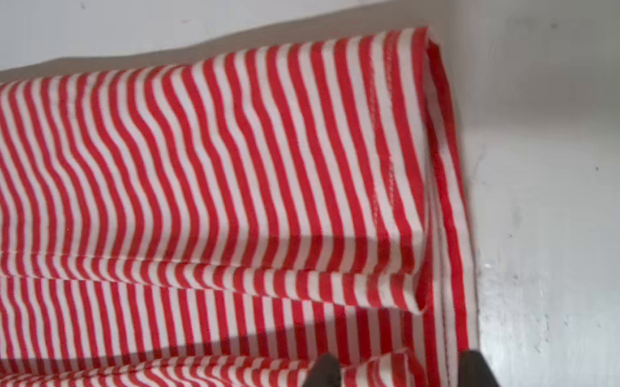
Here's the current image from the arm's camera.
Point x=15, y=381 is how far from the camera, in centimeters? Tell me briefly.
Depth: 26.1 centimetres.
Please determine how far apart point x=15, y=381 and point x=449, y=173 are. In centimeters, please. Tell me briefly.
Best guess: 23.9 centimetres.
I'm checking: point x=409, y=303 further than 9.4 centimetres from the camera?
Yes
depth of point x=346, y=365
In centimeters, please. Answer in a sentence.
I'd estimate 18.7 centimetres.
